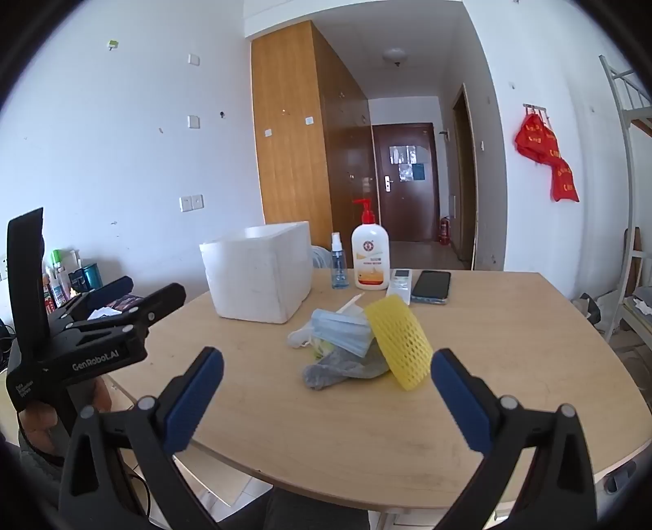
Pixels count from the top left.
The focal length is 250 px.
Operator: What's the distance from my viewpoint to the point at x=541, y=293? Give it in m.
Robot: about 0.414 metres
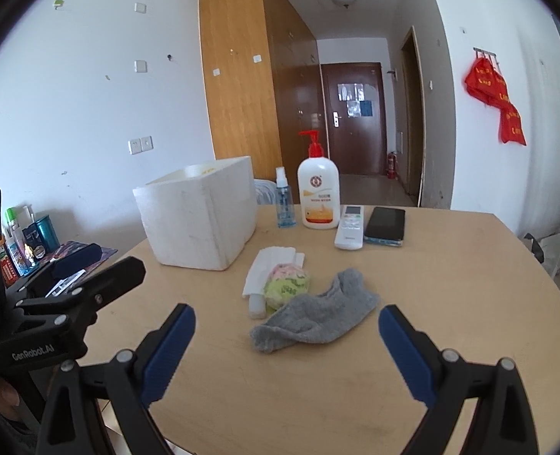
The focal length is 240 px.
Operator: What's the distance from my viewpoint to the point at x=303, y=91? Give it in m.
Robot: about 2.325 metres
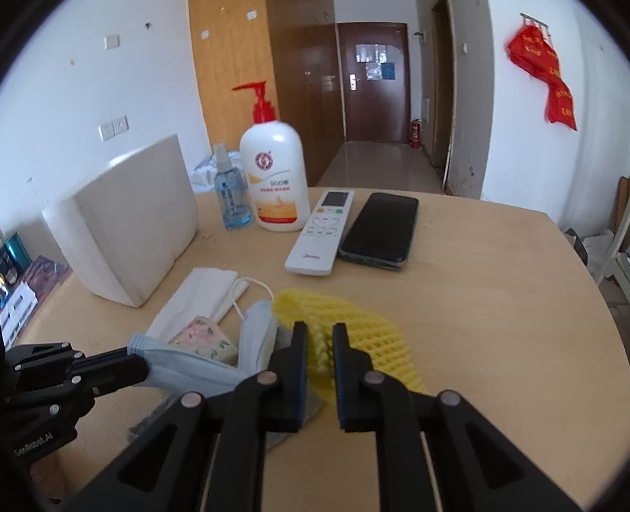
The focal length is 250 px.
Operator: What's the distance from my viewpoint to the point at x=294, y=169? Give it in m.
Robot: about 0.281 metres
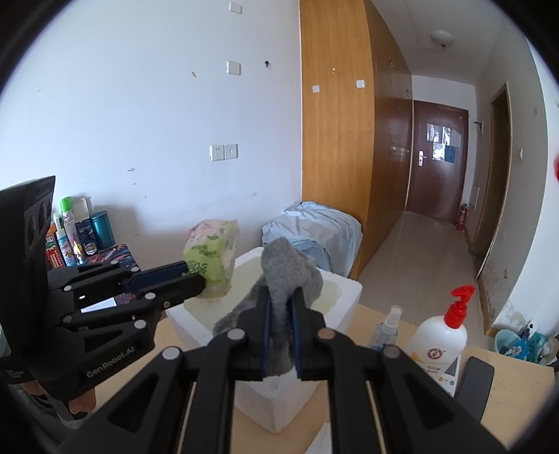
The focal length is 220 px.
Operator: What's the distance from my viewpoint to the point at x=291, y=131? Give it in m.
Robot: about 1.471 metres
